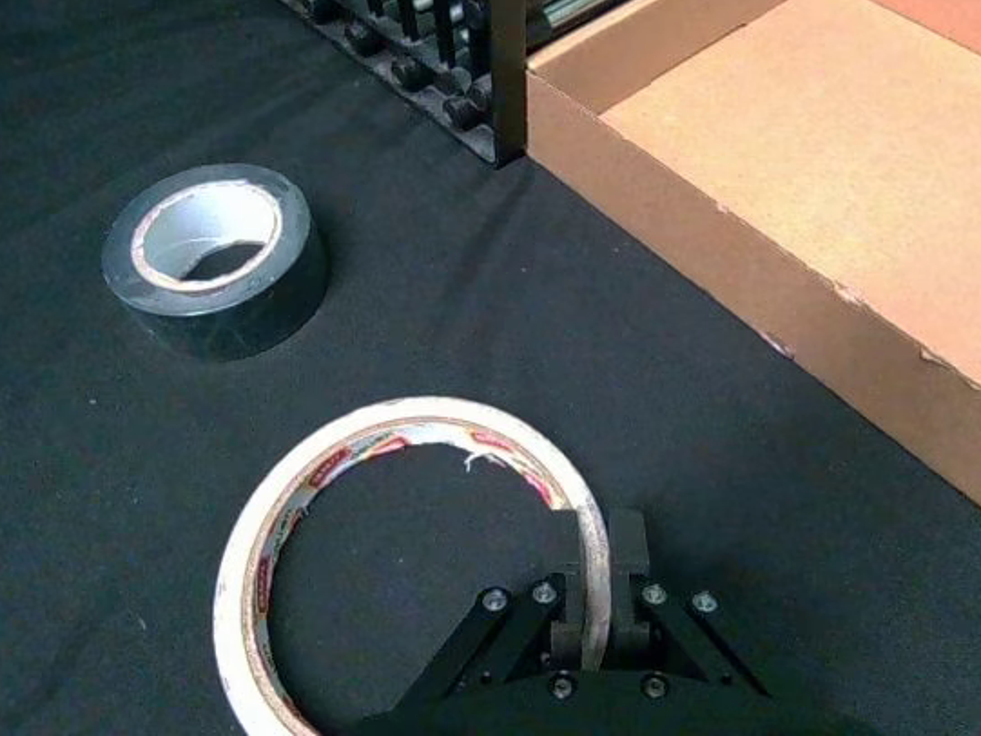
Question: would the silver tape be more than 0.026 metres across
Answer: Yes

Question: Which is the more faraway one, the silver tape or the brown box?
Answer: brown box

